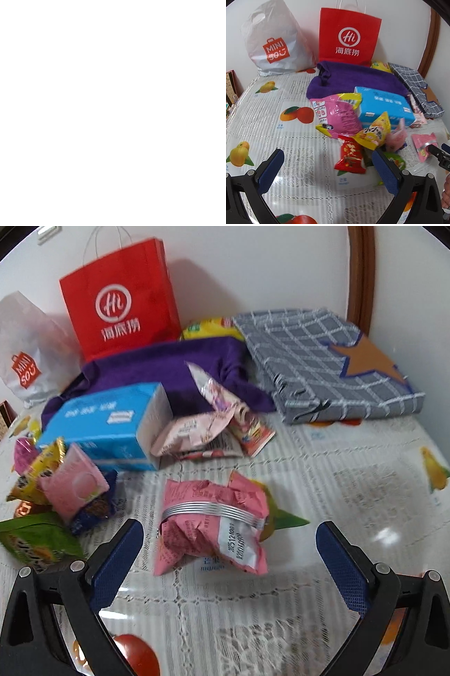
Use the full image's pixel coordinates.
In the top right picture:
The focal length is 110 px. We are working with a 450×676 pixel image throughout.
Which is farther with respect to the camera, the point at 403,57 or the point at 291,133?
the point at 403,57

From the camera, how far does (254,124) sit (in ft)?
0.646

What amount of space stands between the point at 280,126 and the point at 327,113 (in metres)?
0.112

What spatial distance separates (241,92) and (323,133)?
0.757m

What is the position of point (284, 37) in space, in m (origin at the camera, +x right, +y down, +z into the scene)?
(-0.168, -0.255, 0.256)

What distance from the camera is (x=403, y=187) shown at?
48 mm

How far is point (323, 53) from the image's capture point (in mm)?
380

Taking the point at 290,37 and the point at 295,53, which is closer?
the point at 290,37

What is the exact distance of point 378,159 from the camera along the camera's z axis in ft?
0.306

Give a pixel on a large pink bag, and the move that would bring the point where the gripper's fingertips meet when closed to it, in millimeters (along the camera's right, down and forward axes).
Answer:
(339, 117), offset (14, -35, 55)

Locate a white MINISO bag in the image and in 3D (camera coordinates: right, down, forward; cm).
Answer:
(275, 44), at (-21.3, -24.5, 27.0)

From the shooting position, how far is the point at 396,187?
0.180 feet

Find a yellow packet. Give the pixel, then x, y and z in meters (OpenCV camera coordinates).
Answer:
(373, 134), at (0.058, 0.035, 0.162)

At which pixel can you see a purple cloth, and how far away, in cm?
[356,79], 39.1 cm

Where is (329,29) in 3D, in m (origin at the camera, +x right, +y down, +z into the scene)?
(-0.023, -0.309, 0.305)

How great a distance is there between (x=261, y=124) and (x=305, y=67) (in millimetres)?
292

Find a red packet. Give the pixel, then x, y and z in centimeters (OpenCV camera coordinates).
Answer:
[352, 159], at (2.5, 7.9, 16.5)

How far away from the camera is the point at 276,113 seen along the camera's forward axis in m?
0.230

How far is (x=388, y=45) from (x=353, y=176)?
63.7 centimetres

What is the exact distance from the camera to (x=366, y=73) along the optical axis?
43.1 cm

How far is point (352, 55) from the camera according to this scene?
0.393 m

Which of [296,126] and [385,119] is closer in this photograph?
[385,119]

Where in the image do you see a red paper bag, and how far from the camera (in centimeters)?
(348,36), 33.2 centimeters
